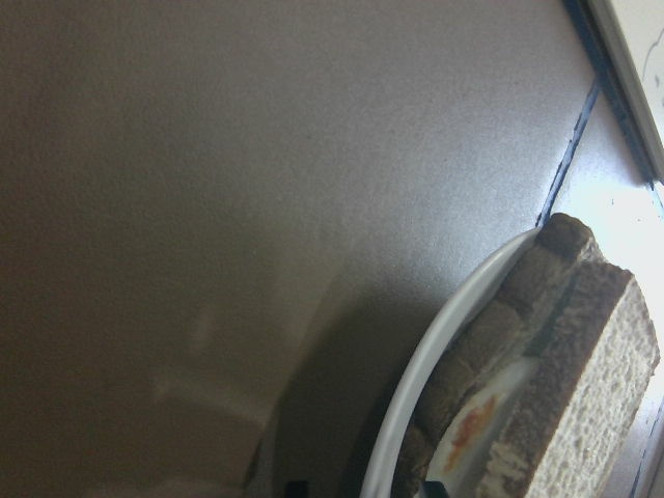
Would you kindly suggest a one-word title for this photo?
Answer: Sandwich
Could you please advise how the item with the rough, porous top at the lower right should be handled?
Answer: Grip it gently by its sides so it doesn't get squashed or come apart.
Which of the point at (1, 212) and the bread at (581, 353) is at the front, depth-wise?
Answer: The point at (1, 212)
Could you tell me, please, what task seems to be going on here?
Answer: Possibly preparing or serving food
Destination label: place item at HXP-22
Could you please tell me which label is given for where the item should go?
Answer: HXP-22
